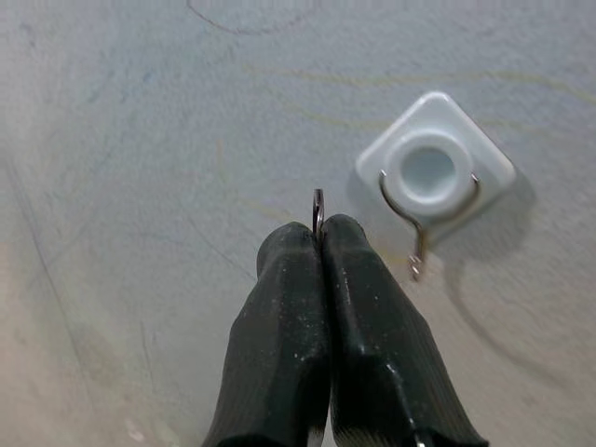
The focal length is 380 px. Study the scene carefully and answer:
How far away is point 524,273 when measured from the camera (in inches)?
5.08

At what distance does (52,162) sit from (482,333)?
25.6 cm

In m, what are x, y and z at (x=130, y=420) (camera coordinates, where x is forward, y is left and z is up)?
(0.290, 0.124, -0.156)

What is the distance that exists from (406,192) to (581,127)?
0.178ft

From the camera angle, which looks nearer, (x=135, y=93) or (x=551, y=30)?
(x=551, y=30)

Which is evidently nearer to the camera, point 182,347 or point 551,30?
point 551,30

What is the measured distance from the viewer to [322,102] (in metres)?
0.148

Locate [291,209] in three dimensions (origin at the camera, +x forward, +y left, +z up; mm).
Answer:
(170, 0, 4)

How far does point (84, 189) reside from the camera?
23.6cm

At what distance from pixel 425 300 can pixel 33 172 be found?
0.251 m

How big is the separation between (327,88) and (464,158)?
2.26 inches

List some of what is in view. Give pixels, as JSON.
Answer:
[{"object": "metal ring", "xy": [317, 210]}, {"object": "bare wire prong", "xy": [416, 257]}]

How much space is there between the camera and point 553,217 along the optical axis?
0.120 m

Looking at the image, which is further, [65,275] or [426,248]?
[65,275]

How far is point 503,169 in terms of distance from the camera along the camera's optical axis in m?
0.121

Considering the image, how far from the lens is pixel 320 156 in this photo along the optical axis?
0.509ft

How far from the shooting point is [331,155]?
0.500ft

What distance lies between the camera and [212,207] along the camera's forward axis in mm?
191
